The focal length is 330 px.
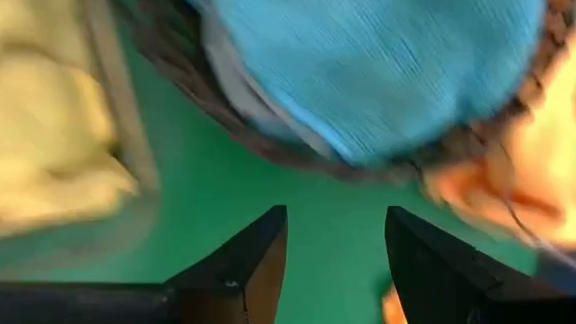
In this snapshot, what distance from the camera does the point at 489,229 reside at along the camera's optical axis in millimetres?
332

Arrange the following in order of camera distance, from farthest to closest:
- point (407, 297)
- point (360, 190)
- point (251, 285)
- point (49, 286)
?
point (360, 190)
point (407, 297)
point (251, 285)
point (49, 286)

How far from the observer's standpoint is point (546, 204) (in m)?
0.21

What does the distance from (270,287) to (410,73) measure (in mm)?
137

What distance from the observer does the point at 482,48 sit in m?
0.16

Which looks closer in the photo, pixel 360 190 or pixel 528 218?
pixel 528 218

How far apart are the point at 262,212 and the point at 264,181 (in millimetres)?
26

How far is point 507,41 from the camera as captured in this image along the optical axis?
158 mm

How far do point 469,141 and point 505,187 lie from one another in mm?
52

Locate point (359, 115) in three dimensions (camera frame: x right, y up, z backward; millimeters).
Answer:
(40, 26, -182)

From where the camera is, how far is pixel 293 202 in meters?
0.28

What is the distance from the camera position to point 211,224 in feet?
0.84

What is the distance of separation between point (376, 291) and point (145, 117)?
9.57 inches

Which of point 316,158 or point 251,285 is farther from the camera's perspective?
point 316,158

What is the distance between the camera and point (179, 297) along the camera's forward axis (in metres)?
0.04

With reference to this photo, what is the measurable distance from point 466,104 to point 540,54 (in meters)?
0.09

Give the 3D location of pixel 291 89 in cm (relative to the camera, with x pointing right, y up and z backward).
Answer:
(0.2, 3.8, -17.2)

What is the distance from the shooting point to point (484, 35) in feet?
0.51

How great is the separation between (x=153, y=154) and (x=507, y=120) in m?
0.25

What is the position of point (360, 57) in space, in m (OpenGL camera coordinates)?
(0.036, 0.052, -0.162)

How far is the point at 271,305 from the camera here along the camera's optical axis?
3.15 inches

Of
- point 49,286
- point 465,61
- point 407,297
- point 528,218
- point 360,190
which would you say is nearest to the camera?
point 49,286

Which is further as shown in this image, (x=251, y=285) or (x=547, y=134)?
(x=547, y=134)
